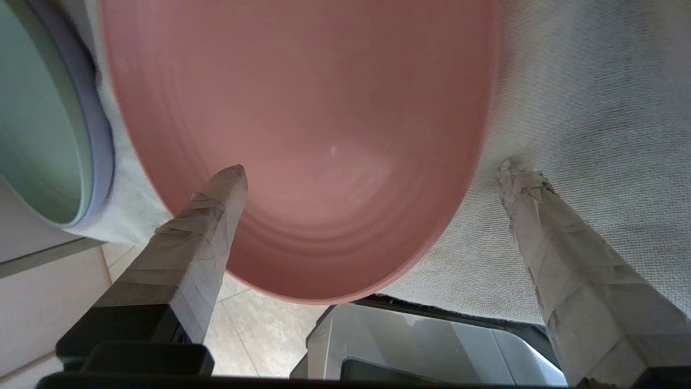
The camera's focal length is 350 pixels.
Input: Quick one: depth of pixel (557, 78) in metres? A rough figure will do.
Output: 0.11 m
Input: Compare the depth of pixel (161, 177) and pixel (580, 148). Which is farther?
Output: Pixel (161, 177)
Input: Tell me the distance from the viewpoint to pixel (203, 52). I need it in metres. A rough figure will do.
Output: 0.18 m
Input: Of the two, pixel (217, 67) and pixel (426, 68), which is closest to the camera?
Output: Pixel (426, 68)
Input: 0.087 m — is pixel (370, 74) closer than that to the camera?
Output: No
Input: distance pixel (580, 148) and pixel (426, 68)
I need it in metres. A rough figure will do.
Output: 0.06 m
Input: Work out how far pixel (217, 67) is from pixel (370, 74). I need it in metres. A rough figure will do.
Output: 0.09 m
